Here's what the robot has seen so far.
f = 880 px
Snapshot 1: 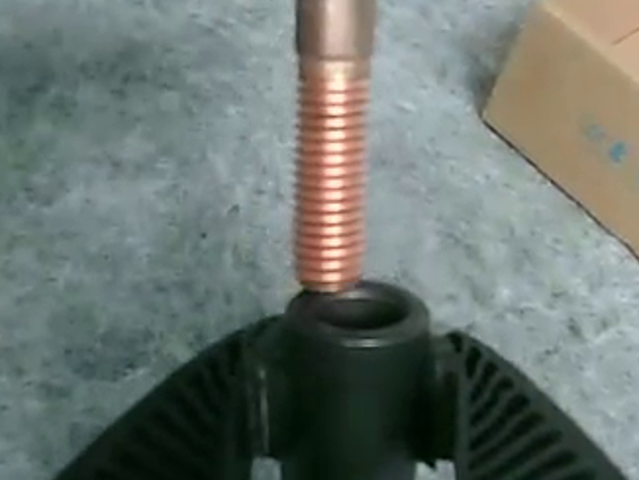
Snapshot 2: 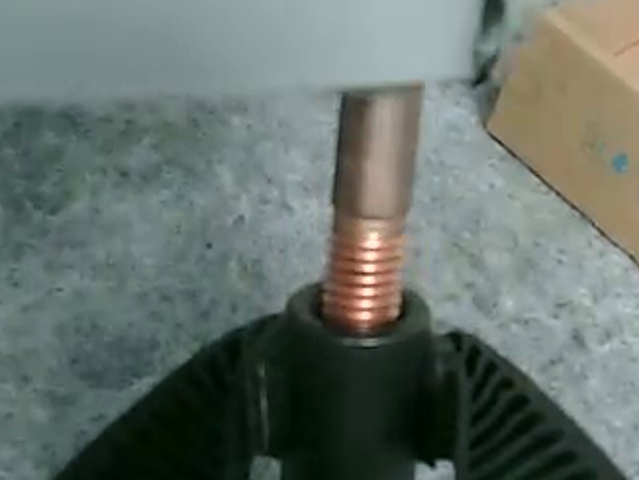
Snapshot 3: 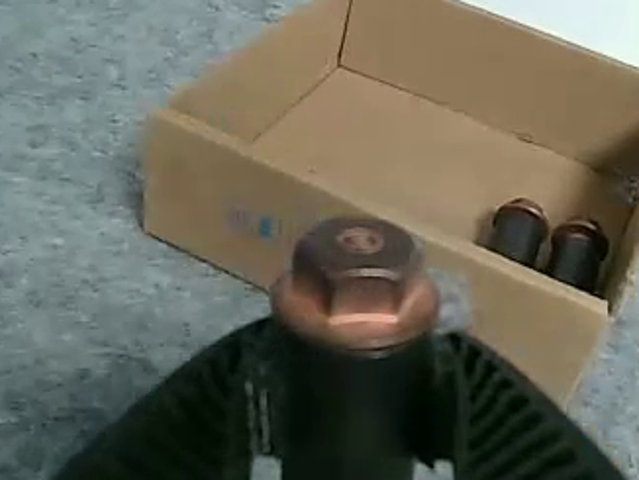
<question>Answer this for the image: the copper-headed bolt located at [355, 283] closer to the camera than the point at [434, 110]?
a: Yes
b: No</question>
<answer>a</answer>
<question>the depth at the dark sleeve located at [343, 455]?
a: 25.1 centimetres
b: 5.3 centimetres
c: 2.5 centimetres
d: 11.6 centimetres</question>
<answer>d</answer>
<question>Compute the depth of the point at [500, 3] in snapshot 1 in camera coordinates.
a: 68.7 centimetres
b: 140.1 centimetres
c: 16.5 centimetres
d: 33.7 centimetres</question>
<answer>d</answer>
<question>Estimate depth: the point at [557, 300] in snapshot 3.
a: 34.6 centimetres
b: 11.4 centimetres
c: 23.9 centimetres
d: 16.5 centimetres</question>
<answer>c</answer>
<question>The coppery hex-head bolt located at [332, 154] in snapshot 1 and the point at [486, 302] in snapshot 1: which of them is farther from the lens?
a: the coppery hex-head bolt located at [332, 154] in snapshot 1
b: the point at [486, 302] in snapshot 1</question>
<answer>b</answer>
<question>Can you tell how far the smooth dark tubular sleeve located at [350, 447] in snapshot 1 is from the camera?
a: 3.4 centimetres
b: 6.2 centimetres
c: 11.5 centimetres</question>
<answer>c</answer>
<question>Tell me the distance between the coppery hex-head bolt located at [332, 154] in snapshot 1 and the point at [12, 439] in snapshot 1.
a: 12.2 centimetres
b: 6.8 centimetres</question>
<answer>a</answer>
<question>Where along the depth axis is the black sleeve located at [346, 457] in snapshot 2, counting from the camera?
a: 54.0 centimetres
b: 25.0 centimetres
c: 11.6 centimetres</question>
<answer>c</answer>
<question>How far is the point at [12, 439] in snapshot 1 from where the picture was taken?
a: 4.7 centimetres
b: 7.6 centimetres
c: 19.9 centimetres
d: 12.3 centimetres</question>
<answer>c</answer>
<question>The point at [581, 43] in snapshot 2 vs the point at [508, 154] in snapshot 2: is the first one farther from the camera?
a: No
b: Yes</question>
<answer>a</answer>
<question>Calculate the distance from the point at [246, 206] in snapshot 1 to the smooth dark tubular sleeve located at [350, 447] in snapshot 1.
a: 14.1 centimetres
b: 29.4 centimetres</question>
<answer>a</answer>
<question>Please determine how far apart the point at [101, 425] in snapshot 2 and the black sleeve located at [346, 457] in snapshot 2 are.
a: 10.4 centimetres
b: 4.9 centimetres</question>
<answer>a</answer>
